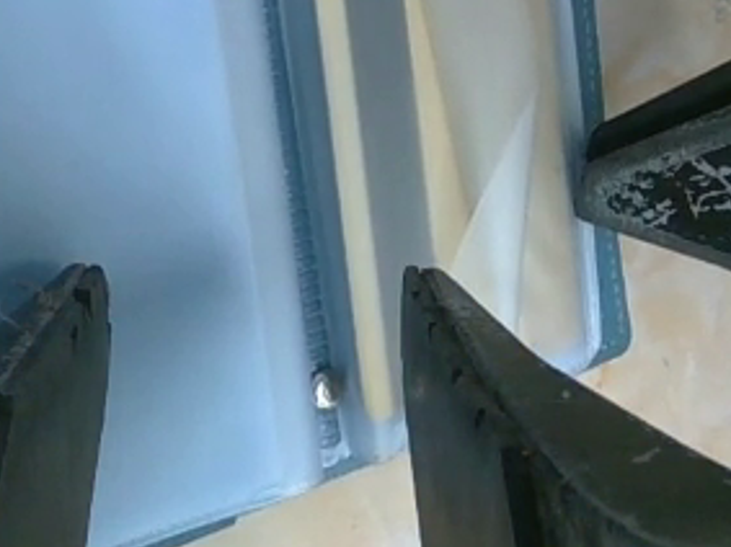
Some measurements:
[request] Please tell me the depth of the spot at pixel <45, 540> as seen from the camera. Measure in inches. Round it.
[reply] 4 in from the camera.
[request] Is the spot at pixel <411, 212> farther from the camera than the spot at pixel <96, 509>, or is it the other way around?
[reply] The spot at pixel <411, 212> is the more distant one.
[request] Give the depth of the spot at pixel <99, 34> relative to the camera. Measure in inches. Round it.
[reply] Maybe 6 in.
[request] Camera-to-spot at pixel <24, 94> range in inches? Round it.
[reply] Estimated at 6 in.
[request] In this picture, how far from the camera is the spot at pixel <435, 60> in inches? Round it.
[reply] 7 in, roughly.
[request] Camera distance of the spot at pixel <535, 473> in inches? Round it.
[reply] The depth is 3 in.
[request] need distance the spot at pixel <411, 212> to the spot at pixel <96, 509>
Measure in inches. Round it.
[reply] 3 in
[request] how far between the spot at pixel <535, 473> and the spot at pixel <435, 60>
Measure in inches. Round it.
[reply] ~4 in
